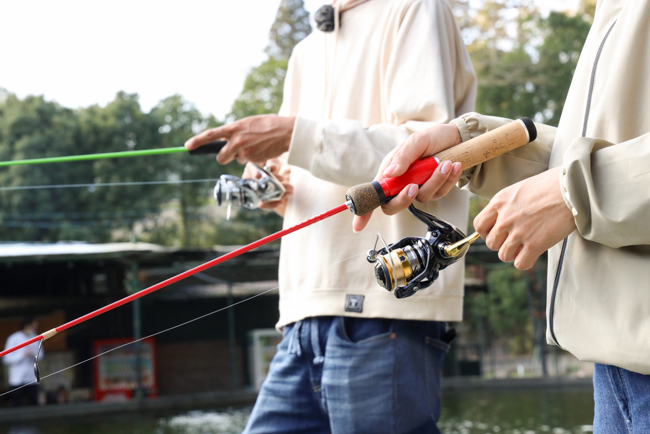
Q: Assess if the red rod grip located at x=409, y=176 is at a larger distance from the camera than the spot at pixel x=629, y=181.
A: yes
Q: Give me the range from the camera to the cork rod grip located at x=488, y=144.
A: 101.4 centimeters
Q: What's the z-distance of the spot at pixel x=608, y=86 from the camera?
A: 92.3 centimeters
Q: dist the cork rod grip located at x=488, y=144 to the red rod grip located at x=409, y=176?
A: 9.0 centimeters
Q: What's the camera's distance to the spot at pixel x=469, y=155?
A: 101.8 centimeters
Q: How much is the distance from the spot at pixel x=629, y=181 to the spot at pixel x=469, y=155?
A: 20.6 centimeters
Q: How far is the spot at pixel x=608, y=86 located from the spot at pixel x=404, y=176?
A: 22.2 centimeters
